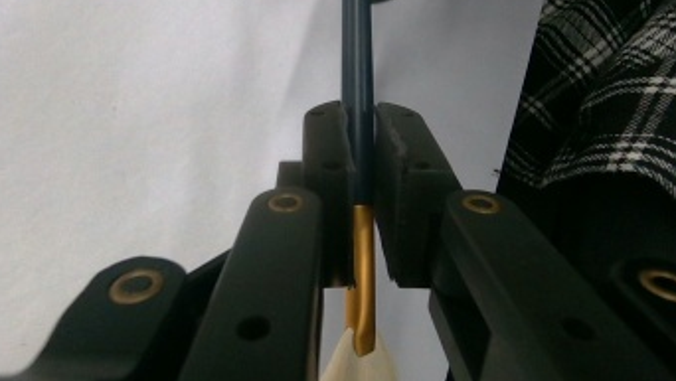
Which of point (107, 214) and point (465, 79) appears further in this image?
point (465, 79)

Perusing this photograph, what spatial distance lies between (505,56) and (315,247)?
6.09 inches

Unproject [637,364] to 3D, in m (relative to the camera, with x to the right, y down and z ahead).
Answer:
(0.035, 0.020, 0.051)

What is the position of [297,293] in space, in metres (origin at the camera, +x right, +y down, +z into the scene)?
(-0.006, 0.014, 0.061)

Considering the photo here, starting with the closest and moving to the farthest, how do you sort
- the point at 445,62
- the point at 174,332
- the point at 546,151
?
the point at 174,332
the point at 445,62
the point at 546,151

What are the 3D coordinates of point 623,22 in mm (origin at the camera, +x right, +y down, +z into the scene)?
(149, -88, 222)

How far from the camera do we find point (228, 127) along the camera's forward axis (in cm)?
16.2

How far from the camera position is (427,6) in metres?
0.18

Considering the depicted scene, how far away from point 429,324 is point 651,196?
9.0 cm

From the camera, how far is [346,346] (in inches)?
3.93

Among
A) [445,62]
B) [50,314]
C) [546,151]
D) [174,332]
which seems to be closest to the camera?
[174,332]

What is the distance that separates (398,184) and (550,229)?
13.2 centimetres

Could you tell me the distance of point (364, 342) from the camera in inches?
3.84

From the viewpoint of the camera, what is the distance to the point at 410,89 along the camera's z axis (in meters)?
0.18

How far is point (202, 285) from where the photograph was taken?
0.07 m

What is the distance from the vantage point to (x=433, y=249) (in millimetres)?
87

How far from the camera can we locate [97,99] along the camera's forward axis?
15.5 cm

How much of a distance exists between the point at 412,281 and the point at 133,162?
0.11m

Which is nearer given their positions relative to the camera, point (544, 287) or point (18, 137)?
point (544, 287)

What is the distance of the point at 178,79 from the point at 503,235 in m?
0.13

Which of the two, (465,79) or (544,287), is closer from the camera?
(544,287)

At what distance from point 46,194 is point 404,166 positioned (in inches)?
5.19

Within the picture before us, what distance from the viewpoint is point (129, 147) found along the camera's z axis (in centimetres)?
15.5
